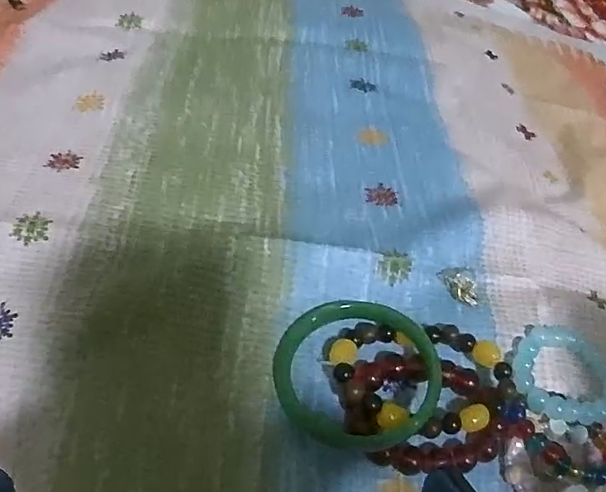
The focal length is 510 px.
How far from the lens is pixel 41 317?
20.8 cm

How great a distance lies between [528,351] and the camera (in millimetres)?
251

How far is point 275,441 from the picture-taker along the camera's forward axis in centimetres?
19.9

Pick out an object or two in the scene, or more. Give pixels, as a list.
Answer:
- bracelets (445,394)

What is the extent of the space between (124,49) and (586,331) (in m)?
0.373

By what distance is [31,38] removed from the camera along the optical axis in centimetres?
35.8

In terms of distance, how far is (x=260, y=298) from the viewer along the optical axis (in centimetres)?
24.0

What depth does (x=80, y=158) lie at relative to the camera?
0.912 feet

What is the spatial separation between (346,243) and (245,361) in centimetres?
8.9

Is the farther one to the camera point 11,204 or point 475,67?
point 475,67

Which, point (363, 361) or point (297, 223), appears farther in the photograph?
point (297, 223)

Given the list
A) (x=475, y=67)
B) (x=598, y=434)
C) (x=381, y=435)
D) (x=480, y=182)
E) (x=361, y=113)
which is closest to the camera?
(x=381, y=435)

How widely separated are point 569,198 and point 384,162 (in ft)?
0.483

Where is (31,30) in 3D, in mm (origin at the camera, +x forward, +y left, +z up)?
(364, 220, 195)

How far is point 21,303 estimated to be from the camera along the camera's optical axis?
0.210 metres

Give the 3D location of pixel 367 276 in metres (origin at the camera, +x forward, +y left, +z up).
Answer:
(0.261, -0.033, -0.015)

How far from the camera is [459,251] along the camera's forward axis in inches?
11.15

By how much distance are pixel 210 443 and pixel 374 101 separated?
0.896 feet
